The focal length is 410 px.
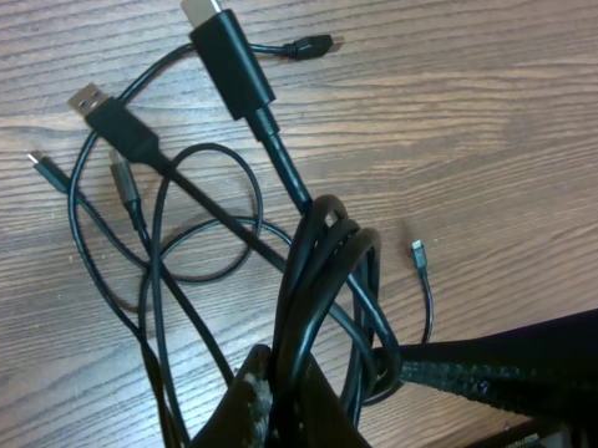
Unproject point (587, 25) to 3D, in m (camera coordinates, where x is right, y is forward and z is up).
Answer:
(0.267, 0.378, 0.184)

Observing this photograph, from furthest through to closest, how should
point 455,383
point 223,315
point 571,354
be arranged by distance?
point 223,315, point 455,383, point 571,354

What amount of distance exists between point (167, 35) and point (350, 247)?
0.794 ft

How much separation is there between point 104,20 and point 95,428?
284mm

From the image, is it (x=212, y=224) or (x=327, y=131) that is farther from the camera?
(x=327, y=131)

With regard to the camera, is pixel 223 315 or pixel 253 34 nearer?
pixel 253 34

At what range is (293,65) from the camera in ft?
0.971

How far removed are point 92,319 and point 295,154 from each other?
188 mm

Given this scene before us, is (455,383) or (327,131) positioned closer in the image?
(455,383)

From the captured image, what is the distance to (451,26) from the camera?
1.092ft

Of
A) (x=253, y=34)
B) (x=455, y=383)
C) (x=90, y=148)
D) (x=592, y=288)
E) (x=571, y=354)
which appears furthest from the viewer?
(x=592, y=288)

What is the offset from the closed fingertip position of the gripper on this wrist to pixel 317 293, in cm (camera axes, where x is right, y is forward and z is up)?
(0.7, -1.7, 2.1)

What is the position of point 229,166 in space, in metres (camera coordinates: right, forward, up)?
(-0.050, 0.293, 0.042)

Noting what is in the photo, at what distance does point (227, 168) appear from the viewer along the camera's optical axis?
29.3 cm

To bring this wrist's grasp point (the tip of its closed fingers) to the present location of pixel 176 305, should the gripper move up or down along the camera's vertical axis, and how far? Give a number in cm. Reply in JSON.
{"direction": "down", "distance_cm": 2.6}

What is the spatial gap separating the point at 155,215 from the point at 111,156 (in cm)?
4.8

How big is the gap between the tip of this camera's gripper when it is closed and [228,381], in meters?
0.239

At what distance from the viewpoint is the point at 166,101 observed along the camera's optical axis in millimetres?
272

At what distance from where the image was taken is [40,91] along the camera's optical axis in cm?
24.7

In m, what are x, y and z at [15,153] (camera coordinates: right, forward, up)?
(-0.178, 0.248, 0.044)

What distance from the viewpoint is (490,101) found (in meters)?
0.357

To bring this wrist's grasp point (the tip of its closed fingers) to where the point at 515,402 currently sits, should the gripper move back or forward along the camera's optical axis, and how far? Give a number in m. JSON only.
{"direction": "forward", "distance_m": 0.050}

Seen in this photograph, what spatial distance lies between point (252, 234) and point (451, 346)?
19.4 centimetres

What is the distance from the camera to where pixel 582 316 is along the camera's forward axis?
11.9 cm

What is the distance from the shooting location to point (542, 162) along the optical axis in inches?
15.24

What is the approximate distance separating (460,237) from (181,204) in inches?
9.68

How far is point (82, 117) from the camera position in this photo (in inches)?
10.11
